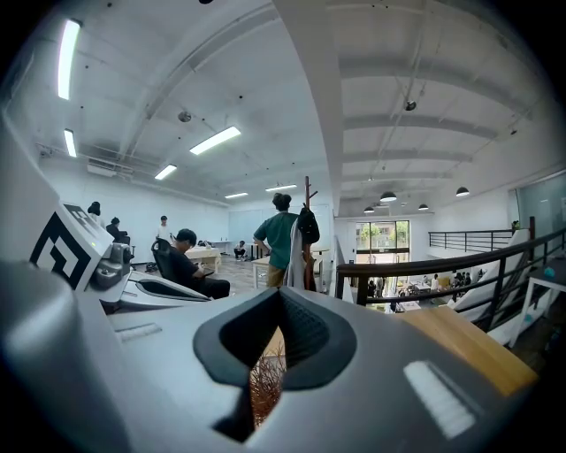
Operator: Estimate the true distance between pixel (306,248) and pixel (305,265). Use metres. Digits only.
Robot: 0.160
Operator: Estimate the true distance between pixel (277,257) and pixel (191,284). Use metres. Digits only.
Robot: 1.017
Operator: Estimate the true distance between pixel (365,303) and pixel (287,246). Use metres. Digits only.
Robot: 0.948
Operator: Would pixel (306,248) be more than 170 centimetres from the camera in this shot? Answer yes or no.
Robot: no
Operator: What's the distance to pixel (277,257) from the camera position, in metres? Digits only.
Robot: 1.519
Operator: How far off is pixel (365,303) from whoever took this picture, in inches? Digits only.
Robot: 29.5
